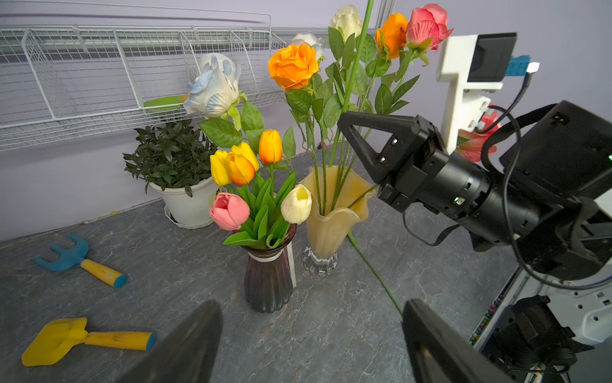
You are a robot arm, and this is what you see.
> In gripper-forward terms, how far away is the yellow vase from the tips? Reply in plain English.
In the gripper's forward direction, the gap from the tips to the yellow vase measures 25.0 cm.
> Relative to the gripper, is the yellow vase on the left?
No.
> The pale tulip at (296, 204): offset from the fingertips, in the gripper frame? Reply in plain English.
The hand-frame displacement from the fingertips to the pale tulip at (296, 204) is 1.3 cm to the left, 3.0 cm down and 13.7 cm forward.
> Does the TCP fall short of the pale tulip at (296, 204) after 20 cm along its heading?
No.
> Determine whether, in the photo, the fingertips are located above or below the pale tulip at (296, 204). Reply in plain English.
In the photo, the fingertips are below the pale tulip at (296, 204).
